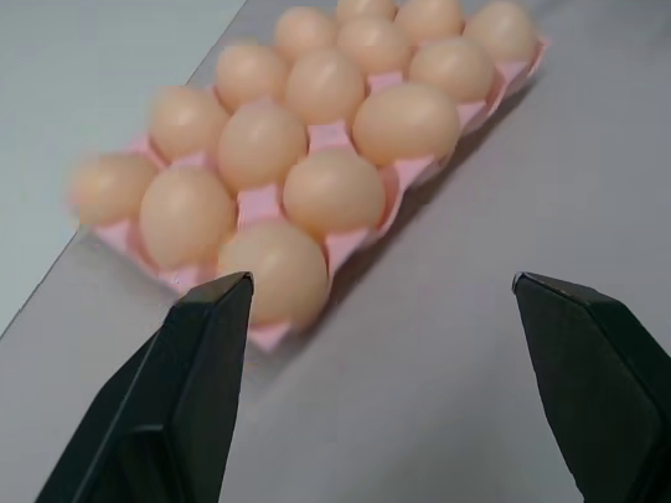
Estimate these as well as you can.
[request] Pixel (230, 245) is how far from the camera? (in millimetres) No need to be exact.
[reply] 171 mm.
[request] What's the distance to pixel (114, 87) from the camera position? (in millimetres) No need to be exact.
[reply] 343 mm.
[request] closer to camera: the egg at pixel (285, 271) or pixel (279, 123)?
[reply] The egg at pixel (285, 271).
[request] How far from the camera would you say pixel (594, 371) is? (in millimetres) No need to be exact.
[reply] 74 mm.
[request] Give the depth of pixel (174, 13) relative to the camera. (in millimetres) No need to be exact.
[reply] 421 mm.
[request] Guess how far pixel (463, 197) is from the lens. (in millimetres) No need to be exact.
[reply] 227 mm.
